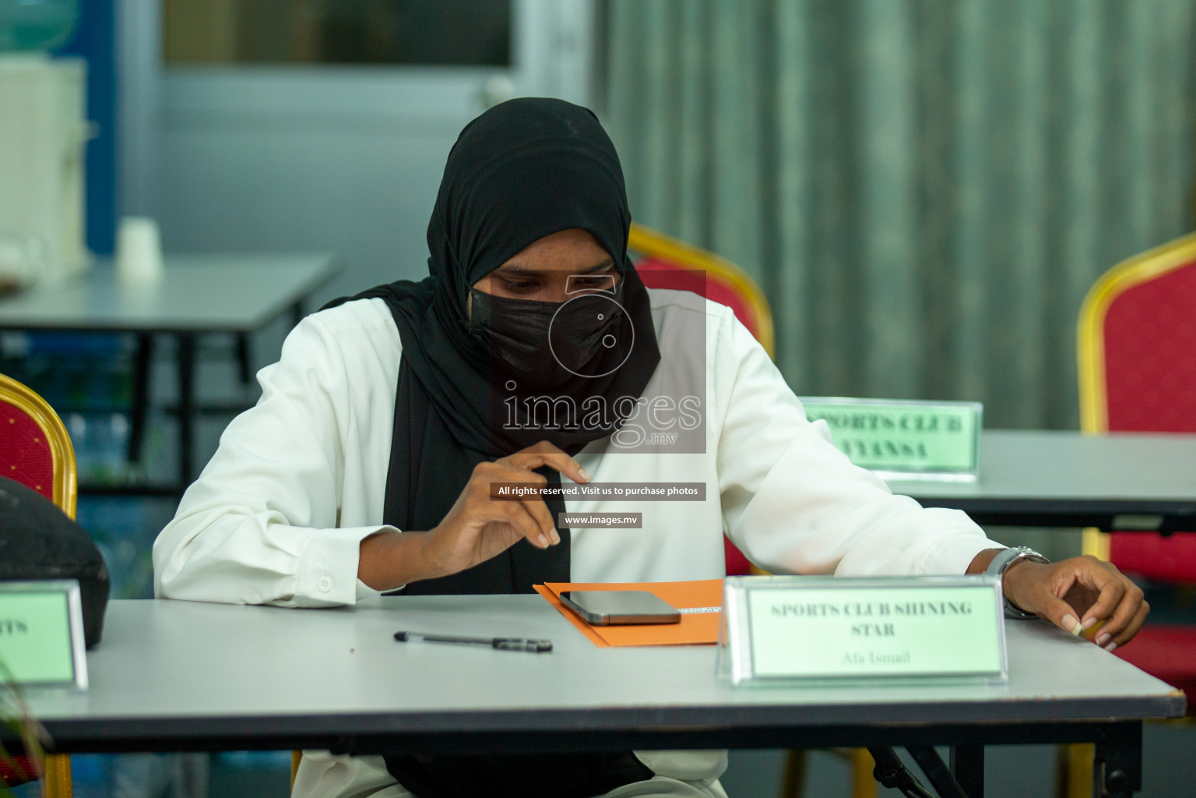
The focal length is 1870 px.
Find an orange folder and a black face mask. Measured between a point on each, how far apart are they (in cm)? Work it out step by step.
Orange folder: pixel (649, 632), depth: about 175.1 cm
Black face mask: pixel (553, 335), depth: about 187.4 cm
Offset across the image: about 29.6 cm
Depth offset = 187.4 - 175.1 = 12.3 cm
Total distance = sqrt(offset across the image^2 + depth offset^2) = sqrt(29.6^2 + 12.3^2) = 32.1 cm
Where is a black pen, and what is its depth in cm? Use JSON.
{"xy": [479, 641], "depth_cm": 171.0}
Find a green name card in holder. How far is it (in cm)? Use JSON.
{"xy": [863, 630], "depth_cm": 160.0}
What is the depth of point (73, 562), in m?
1.674
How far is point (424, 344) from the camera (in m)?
2.104
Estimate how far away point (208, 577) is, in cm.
186.7
